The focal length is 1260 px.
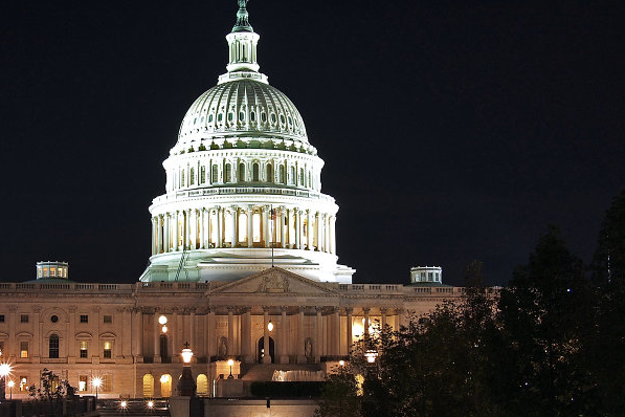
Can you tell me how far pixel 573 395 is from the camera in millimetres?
45729

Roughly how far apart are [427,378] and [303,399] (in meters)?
23.7

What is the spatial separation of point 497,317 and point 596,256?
5.60m

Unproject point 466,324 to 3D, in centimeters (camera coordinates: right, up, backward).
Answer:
(667, -502, -5504)

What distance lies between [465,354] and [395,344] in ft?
23.0

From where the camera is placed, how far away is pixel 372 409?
182 feet

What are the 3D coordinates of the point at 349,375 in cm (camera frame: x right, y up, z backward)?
(192, -875, -6610)

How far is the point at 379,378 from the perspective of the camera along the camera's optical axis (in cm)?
6068

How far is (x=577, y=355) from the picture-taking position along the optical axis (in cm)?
4372

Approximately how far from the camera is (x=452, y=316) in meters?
58.8

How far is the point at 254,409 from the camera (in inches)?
2992

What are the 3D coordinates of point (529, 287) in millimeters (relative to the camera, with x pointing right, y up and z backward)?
(8030, -2940, -47229)

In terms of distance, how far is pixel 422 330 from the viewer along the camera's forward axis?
62298mm

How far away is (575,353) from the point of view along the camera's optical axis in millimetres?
44785

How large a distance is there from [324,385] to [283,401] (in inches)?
189

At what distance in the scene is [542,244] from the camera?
47.3m
